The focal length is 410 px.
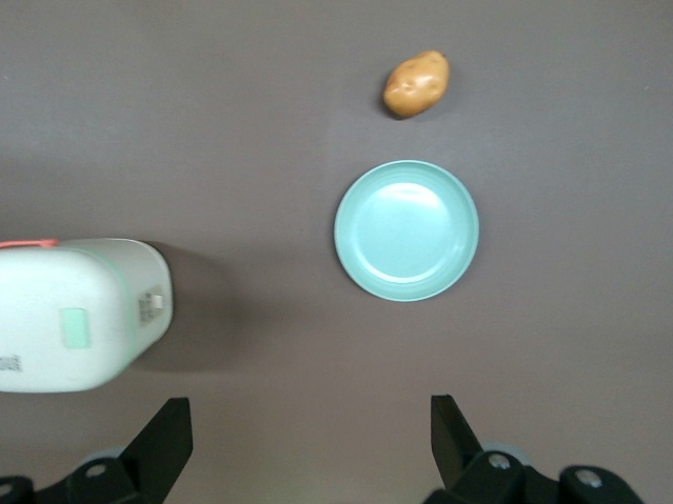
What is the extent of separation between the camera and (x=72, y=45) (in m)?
0.56

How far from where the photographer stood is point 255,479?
0.65 m

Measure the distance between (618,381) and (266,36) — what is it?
0.73 metres

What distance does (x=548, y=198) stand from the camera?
1.895 feet

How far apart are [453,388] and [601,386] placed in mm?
229

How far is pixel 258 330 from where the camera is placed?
61.5cm

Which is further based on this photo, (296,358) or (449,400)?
(296,358)

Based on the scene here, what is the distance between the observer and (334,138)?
1.884 ft

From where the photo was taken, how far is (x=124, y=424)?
0.64 meters

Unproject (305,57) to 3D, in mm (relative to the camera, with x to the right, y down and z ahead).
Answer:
(-42, -270, 560)

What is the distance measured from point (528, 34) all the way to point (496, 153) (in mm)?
164

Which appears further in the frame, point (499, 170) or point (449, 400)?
point (499, 170)

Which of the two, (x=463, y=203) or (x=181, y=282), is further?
(x=181, y=282)

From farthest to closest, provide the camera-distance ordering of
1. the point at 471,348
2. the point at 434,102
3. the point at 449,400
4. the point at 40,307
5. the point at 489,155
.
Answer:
1. the point at 471,348
2. the point at 489,155
3. the point at 434,102
4. the point at 40,307
5. the point at 449,400

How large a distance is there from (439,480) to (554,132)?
56.0cm

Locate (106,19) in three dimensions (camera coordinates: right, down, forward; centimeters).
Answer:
(-31.7, -32.2, 55.9)

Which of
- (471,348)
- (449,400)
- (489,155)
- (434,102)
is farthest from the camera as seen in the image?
(471,348)

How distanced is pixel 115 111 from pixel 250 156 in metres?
0.20

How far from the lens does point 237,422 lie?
2.088 ft

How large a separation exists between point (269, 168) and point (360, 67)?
190 millimetres

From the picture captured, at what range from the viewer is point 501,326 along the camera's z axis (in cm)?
60.5

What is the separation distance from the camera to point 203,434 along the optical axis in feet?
2.10

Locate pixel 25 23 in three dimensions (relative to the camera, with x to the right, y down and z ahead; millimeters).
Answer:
(-429, -316, 563)
